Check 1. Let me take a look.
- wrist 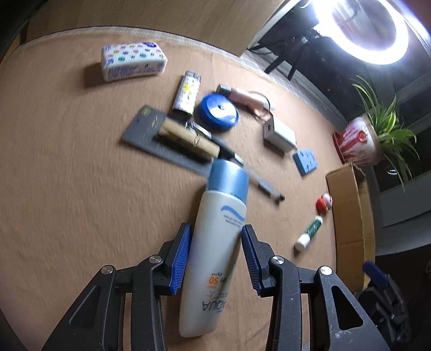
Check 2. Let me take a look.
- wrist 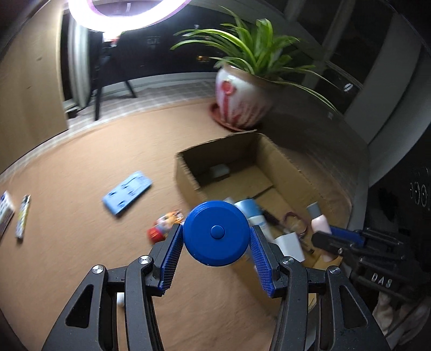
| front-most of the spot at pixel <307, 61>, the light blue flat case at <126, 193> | The light blue flat case at <126, 193>. |
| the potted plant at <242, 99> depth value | 0.306 m. |
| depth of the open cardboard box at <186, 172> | 0.197 m. |
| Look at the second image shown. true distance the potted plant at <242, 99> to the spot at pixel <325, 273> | 0.327 m. |
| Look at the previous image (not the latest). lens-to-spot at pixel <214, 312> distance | 0.091 m. |
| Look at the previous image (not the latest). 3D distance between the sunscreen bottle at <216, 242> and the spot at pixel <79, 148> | 0.134 m. |
